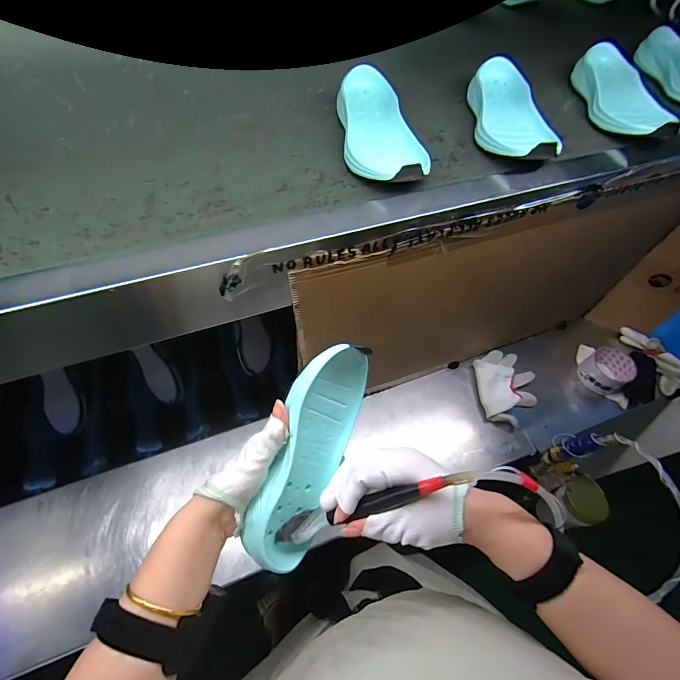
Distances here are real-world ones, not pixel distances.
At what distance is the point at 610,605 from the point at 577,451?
0.355 meters

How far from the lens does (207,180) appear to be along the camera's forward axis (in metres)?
0.404

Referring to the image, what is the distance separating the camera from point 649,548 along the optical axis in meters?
0.845

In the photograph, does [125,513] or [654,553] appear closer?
[125,513]

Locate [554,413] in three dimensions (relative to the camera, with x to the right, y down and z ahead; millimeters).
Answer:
(422, 145, 710)

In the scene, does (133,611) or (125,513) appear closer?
(133,611)

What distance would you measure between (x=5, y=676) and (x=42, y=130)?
28.34 inches

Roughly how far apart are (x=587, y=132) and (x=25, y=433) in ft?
3.424

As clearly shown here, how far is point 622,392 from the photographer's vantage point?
2.355ft

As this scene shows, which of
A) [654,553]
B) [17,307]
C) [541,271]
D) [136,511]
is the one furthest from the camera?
[654,553]

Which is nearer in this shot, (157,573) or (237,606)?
(157,573)

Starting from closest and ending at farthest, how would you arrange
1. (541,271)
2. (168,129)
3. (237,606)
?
(168,129)
(541,271)
(237,606)

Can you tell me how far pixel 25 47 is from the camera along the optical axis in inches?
21.49

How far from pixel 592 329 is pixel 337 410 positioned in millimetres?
733

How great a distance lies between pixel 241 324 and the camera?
2.561ft

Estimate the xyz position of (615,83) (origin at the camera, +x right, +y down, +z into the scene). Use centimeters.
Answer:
(40.7, -37.8, 53.3)

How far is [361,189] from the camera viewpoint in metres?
0.407

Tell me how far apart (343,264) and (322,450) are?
194 millimetres

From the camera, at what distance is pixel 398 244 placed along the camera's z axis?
15.86 inches

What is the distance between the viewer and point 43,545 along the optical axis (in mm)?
562

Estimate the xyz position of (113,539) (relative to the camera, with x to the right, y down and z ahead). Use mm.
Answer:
(-357, 314, 569)

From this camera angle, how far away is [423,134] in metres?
0.477

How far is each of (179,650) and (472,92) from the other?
4.292 ft
